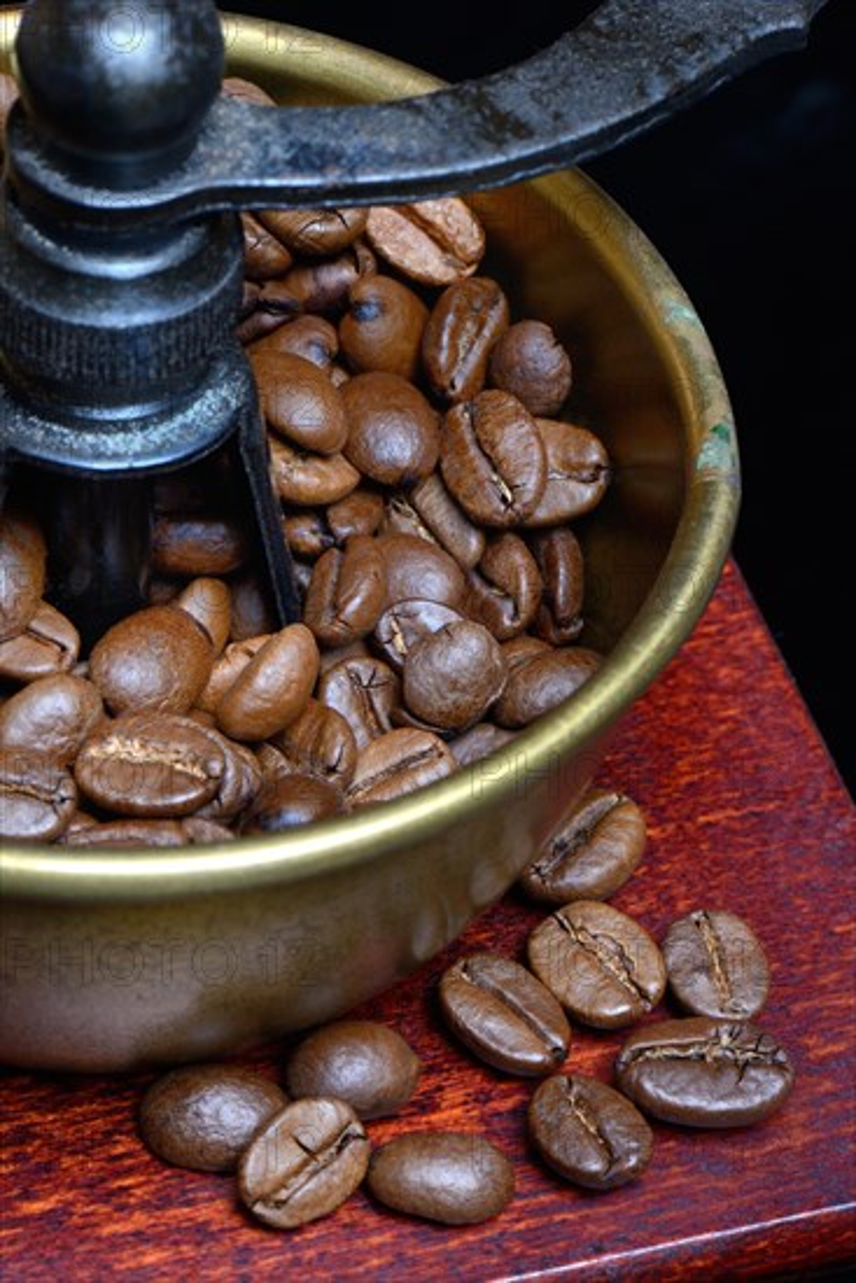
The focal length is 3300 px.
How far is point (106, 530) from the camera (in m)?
0.219
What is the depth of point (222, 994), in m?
0.211
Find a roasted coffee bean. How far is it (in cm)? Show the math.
Location: (705, 1071)
Edge pixels: (616, 1064), (791, 1078)
Apparent size = √((791 - 616)² + (1078 - 1064)²) = 176 px
Physical size ≈ 1.2 cm
Depth = focal length × physical size / apparent size = 3300 × 1.2 / 176 = 22.5 cm
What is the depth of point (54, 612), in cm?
22.2
